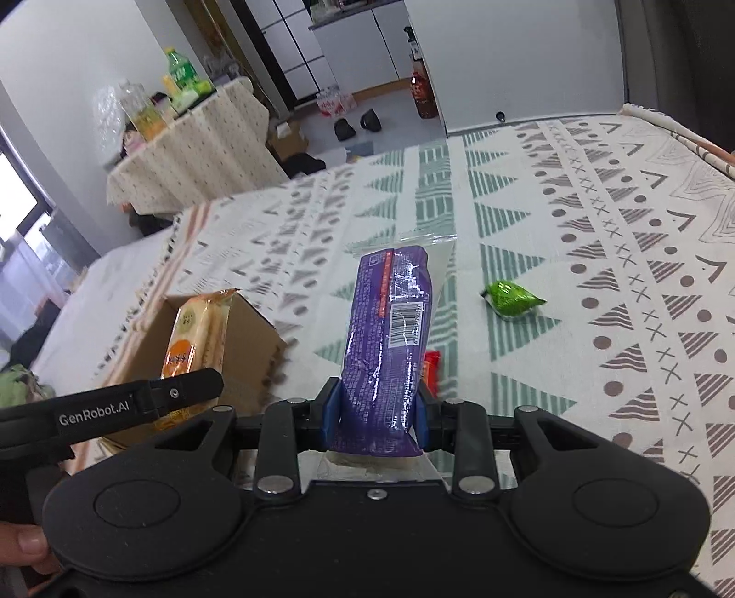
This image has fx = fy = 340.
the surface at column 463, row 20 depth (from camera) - 102.5 cm
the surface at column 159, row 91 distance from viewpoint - 127.0 cm
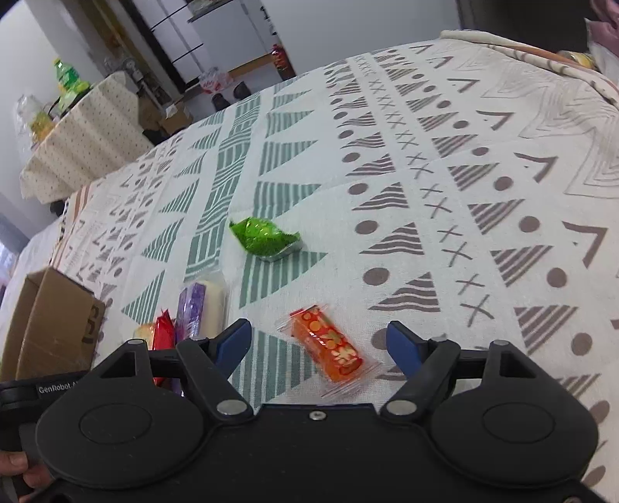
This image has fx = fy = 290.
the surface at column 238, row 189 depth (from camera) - 32.4 cm
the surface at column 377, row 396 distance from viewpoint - 15.1 cm
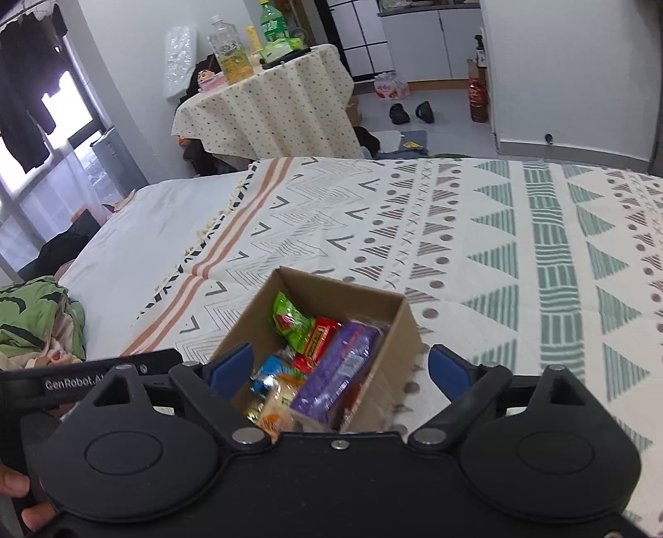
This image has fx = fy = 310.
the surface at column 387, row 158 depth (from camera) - 159.2 cm
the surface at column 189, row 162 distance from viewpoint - 152.7 cm
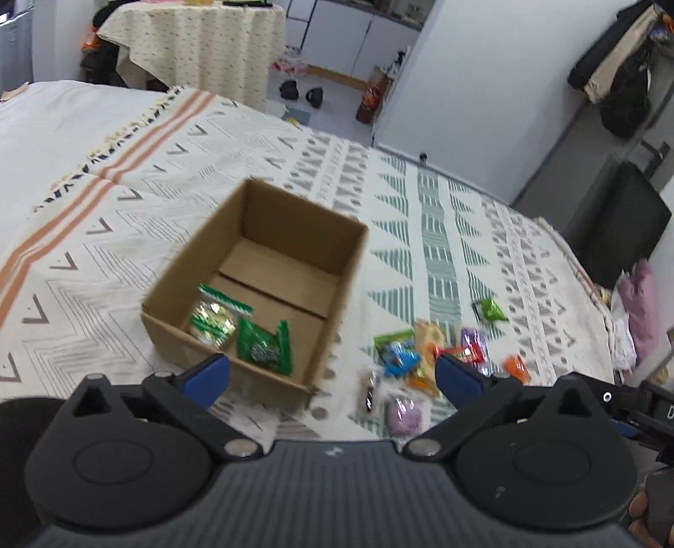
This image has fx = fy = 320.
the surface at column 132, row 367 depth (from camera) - 26.9 cm
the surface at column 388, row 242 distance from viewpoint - 51.0 cm
